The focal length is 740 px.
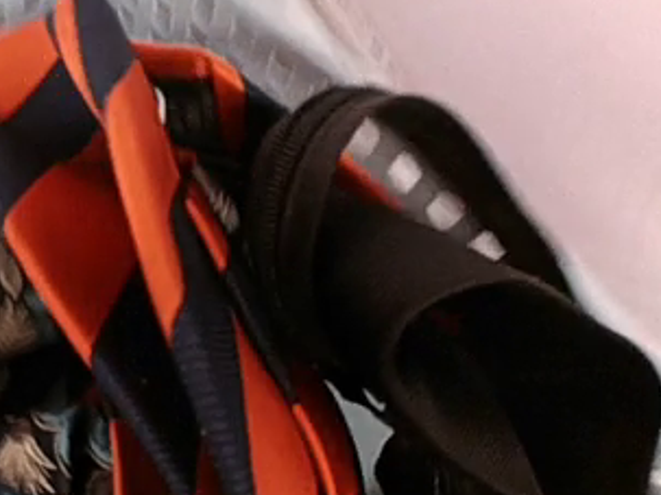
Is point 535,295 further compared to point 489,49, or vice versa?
point 489,49

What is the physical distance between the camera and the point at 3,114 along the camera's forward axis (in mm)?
97

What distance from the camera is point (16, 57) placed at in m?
0.103

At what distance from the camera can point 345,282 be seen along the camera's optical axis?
0.109 meters

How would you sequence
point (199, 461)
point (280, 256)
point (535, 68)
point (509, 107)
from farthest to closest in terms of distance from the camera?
1. point (509, 107)
2. point (535, 68)
3. point (280, 256)
4. point (199, 461)

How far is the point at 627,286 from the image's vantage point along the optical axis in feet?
0.930

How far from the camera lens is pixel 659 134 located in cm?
24.4

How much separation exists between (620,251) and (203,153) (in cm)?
20.9

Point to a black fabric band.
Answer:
(529, 406)

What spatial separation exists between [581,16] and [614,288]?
110 millimetres

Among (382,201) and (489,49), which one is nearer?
(382,201)

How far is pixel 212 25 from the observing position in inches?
8.14

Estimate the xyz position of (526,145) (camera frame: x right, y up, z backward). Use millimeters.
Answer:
(83, 44, -305)

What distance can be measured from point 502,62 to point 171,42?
0.143 m

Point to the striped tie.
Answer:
[201,384]

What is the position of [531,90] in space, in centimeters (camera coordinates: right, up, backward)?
(8.2, 6.5, -29.2)

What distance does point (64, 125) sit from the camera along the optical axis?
0.329ft

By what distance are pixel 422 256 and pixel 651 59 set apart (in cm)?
17.1

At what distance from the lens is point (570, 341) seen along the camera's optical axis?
4.88 inches
